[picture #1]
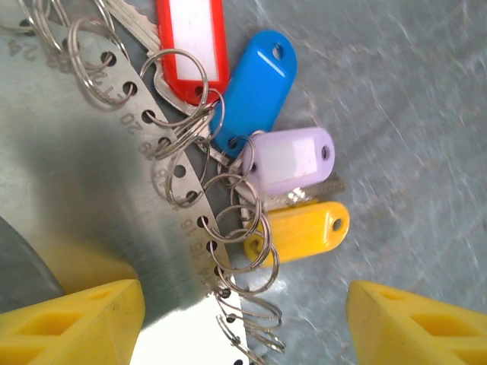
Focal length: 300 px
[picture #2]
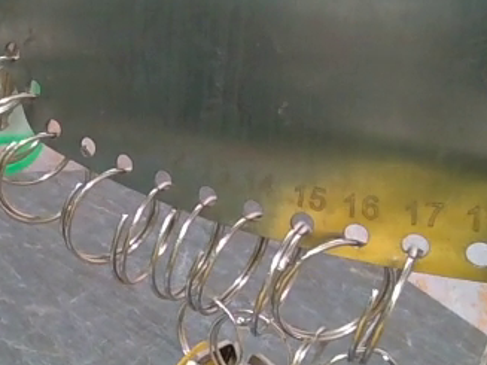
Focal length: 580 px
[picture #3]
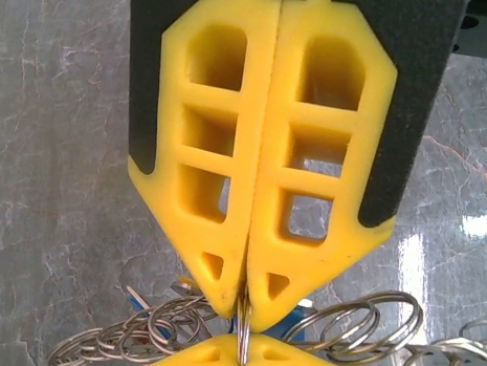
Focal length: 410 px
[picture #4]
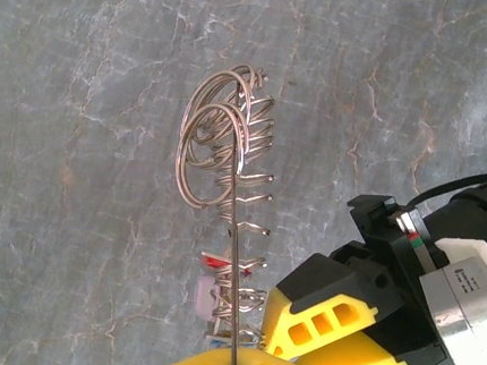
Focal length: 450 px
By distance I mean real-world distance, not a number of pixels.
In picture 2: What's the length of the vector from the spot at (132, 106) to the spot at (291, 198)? 3.7 cm
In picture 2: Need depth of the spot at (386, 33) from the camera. 9.5 cm
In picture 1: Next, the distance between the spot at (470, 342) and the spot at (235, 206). 7.2 cm
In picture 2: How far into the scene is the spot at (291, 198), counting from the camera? 10.7 cm
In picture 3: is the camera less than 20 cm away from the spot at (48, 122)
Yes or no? No
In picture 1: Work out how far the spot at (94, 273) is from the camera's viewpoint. 9.1 cm
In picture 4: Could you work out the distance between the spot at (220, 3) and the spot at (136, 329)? 33.2 cm
